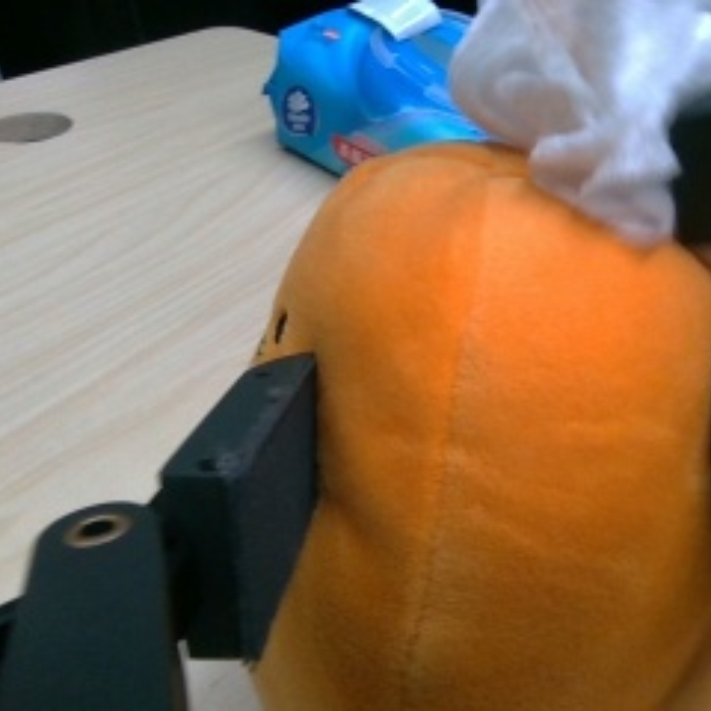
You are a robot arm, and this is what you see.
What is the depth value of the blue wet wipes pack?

333 mm or so.

